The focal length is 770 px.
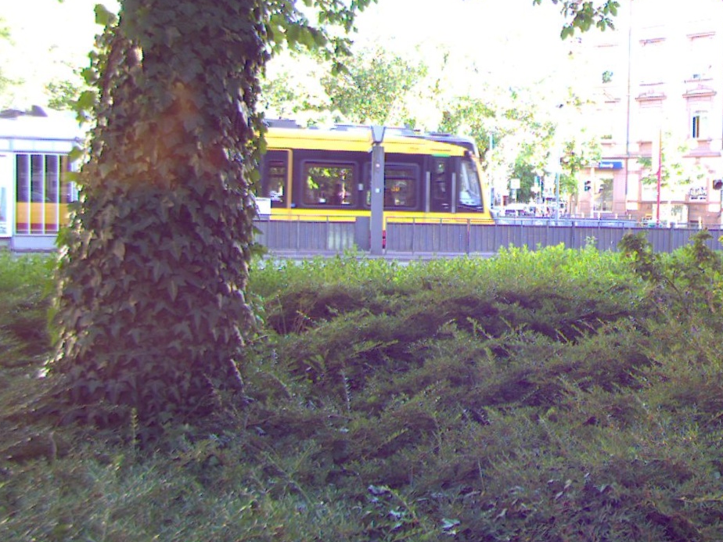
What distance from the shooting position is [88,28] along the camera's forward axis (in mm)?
3818

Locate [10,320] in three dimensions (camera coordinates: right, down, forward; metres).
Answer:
(-2.09, 0.27, 5.21)

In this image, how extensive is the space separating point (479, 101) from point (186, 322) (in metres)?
37.0

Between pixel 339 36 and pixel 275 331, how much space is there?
9.80 ft

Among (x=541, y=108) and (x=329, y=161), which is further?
(x=541, y=108)

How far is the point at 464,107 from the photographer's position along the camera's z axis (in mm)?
38711

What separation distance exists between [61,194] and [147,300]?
1.76 ft

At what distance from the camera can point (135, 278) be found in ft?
11.5

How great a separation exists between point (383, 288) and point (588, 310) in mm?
1669

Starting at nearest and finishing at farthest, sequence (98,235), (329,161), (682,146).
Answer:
(98,235)
(329,161)
(682,146)

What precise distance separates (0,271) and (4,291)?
118cm

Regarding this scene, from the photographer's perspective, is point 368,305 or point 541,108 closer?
point 368,305

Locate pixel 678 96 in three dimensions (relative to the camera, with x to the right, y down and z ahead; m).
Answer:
(19.80, -10.49, 45.30)

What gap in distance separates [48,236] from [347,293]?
8.49ft

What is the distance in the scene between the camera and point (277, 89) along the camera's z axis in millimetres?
43656

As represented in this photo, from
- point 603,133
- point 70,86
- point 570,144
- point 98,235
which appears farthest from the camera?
point 603,133

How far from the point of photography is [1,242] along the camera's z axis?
7.25 metres

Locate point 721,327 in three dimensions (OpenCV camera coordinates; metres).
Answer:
(2.20, 0.35, 4.45)

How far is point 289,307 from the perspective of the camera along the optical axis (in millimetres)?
6070

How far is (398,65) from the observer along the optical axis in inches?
1501

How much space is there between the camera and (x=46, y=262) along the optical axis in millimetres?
3602

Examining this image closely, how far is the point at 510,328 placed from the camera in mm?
5233

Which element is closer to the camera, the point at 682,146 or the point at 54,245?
the point at 54,245
